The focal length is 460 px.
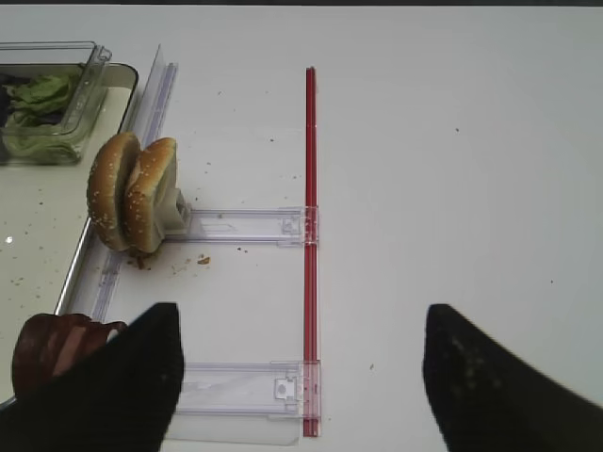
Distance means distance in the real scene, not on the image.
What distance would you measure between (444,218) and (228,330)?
0.212m

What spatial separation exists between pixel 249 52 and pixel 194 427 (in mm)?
425

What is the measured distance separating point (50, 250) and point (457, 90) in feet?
1.451

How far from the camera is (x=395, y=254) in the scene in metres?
0.394

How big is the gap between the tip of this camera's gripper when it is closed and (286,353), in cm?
23.4

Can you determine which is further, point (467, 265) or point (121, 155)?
point (467, 265)

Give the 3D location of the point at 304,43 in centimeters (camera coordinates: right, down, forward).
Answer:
(0.1, -21.0, 57.6)

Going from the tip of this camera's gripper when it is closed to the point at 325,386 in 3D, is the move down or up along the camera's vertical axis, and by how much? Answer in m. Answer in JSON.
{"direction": "down", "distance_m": 0.091}

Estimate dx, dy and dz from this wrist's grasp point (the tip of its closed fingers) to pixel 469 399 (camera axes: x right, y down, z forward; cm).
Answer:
(3.3, 0.4, -2.7)

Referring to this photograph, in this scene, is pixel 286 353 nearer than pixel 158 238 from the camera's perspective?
Yes

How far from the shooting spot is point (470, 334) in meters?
0.099

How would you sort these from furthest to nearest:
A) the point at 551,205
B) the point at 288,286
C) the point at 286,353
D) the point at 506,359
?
the point at 551,205 > the point at 288,286 > the point at 286,353 > the point at 506,359

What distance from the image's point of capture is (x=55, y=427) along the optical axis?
0.220 feet

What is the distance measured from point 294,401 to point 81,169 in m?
0.299

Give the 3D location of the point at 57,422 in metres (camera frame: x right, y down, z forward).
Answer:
(-0.036, 0.031, 0.068)

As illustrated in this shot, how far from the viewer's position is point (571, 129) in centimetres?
48.4

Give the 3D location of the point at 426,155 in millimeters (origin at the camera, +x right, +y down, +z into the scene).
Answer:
(123, -56, 462)

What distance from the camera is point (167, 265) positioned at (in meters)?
0.386

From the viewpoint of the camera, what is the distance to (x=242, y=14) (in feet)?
2.020

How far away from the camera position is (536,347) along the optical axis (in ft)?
1.134

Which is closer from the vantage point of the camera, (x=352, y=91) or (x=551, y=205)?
(x=551, y=205)

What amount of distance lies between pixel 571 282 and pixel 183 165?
36.1 centimetres

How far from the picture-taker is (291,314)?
1.180 feet

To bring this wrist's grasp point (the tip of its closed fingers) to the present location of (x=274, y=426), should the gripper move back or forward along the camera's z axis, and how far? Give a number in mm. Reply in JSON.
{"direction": "forward", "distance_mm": 193}

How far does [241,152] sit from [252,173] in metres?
0.032

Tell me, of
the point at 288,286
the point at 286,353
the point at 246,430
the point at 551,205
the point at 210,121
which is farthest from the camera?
the point at 210,121

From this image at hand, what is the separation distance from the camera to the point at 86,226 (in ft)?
1.276
